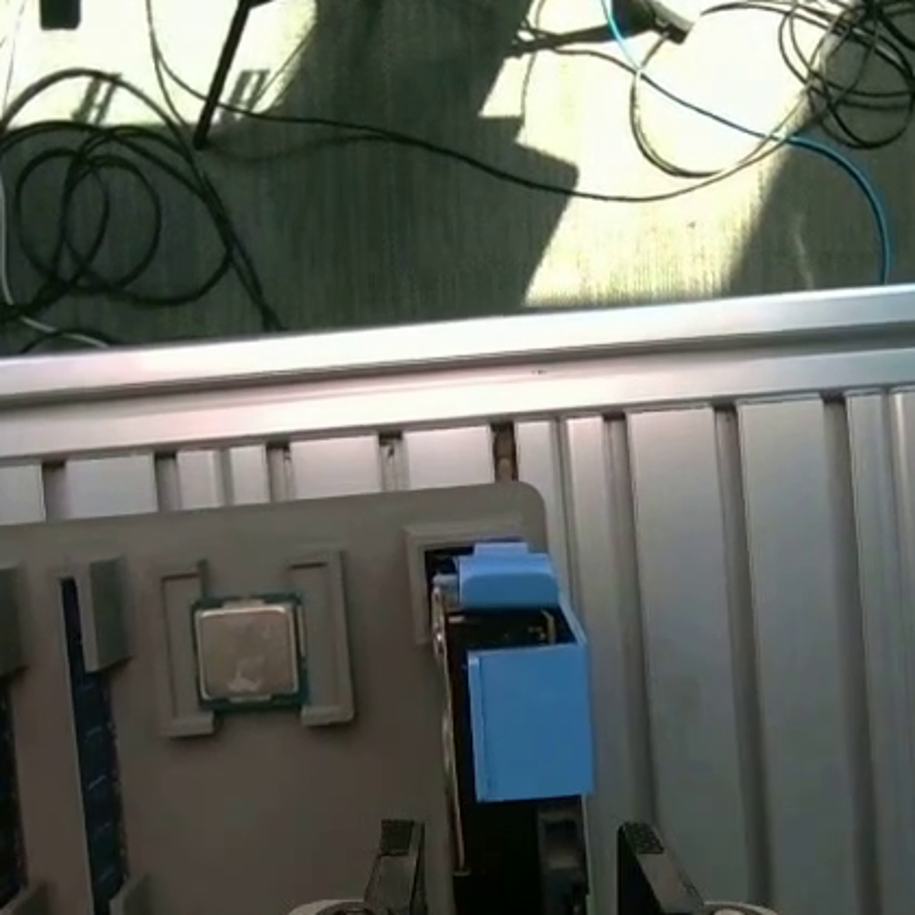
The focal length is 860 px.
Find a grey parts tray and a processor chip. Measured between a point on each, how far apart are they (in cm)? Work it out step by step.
Grey parts tray: at (160, 809), depth ≈ 29.7 cm
Processor chip: at (247, 637), depth ≈ 28.4 cm
Gap in the image plane ≈ 7.0 cm
Depth gap = 29.7 - 28.4 = 1.3 cm
Total distance = √(gap in the image plane² + depth gap²) = √(7.0² + 1.3²) = 7.1 cm
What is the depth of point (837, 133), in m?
1.134
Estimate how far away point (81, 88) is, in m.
1.119
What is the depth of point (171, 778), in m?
0.297
